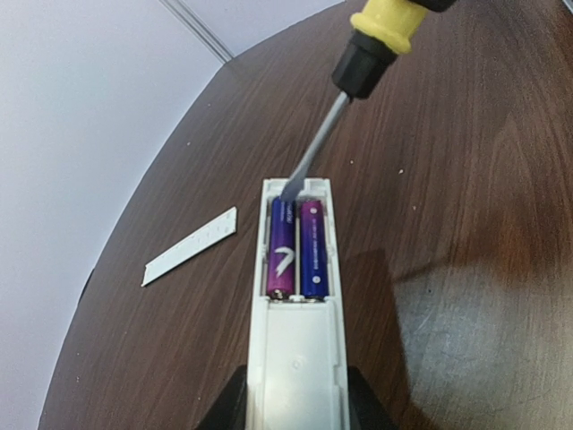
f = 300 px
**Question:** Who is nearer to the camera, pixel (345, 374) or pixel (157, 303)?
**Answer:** Pixel (345, 374) sits closer.

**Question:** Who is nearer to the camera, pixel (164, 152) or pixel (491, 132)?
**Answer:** Pixel (491, 132) sits closer.

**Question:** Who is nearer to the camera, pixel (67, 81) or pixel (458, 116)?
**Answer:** Pixel (458, 116) sits closer.

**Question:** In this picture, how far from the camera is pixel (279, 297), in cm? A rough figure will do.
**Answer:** 10 centimeters or so.

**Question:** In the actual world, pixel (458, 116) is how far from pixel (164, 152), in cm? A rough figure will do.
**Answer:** ~55 centimeters

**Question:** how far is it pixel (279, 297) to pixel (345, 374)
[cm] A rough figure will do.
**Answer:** Straight line: 3 centimeters.

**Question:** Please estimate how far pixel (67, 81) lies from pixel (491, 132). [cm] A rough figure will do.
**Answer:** Somewhere around 70 centimeters.

